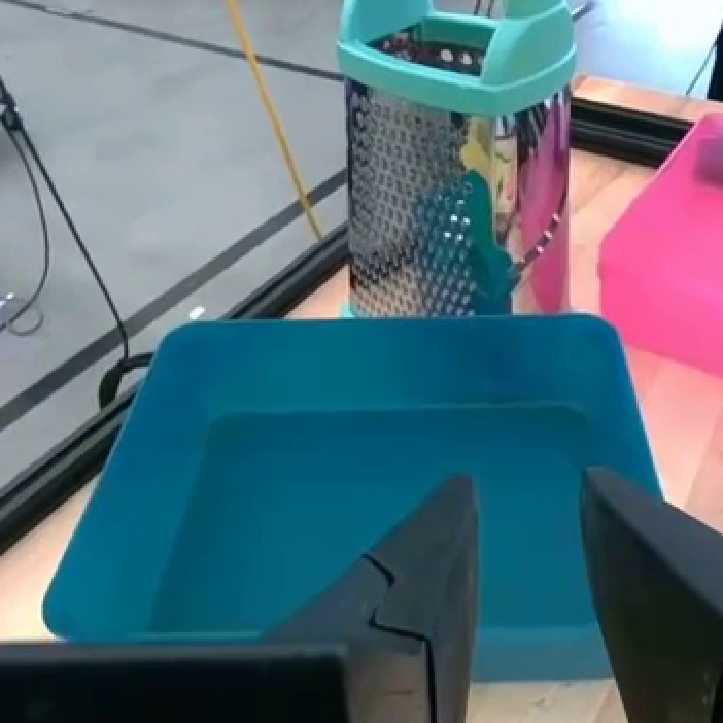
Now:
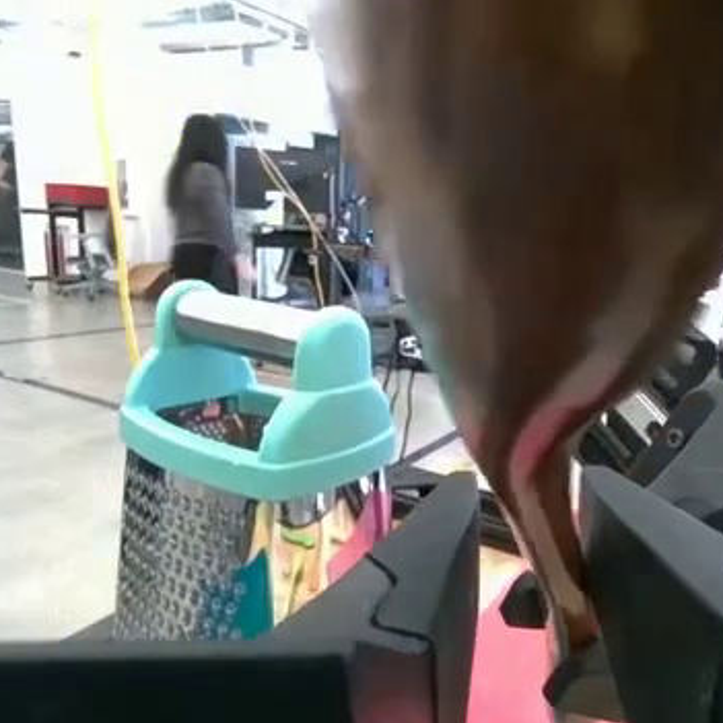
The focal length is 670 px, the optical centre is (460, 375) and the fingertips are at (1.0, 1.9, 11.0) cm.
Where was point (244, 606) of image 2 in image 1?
[461, 210]
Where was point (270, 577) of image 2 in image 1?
[490, 189]
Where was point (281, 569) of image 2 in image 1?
[490, 178]
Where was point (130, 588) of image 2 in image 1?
[357, 204]
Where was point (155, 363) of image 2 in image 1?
out of view
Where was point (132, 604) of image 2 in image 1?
[363, 218]
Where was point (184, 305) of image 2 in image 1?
out of view
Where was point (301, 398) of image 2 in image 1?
[516, 25]
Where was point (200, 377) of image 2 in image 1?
[394, 8]
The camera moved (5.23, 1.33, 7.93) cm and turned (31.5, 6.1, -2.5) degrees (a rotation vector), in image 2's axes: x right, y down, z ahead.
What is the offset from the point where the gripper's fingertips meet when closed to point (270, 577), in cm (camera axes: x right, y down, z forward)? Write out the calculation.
In image 1: (490, 189)
Lens distortion: small
Without the rotation = (490, 189) rotated by (-31.5, -6.1, 2.5) degrees = (417, 567)
Shift in x = 417 - 270 = 147 px
Pixels from centre = 417 - 460 = -43 px
Depth = (focal length * move right - pixels from centre * move ahead) / shift = (670 * 5.23 - (-43) * 7.93) / 147 = (3504.1 - (-340.99)) / 147 = 3845.09 / 147 = 26.2 cm
Right of the camera = (x - centre x) * depth / focal length = (270 - 460) * 26.2 / 670 = -7.4 cm
Down from the camera = (y - centre y) * depth / focal length = (577 - 375) * 26.2 / 670 = 7.9 cm
Offset = (right, down, depth) - fingertips = (-7.4, 7.9, 26.2) - (1.0, 1.9, 11.0) = (-8.4, 6.0, 15.2) cm
Between the fingers? no
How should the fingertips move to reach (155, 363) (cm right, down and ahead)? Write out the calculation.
In image 1: out of view, so can't triangulate
Depth by eye: about 30.3 cm
Right of the camera = (x - centre x) * depth / focal length = (155 - 460) * 30.3 / 670 = -13.8 cm
Down from the camera = (y - centre y) * depth / focal length = (363 - 375) * 30.3 / 670 = -0.5 cm
Offset = (right, down, depth) - fingertips = (-13.8, -0.5, 30.3) - (1.0, 1.9, 11.0) = (-14.8, -2.4, 19.3) cm
Between the fingers? no
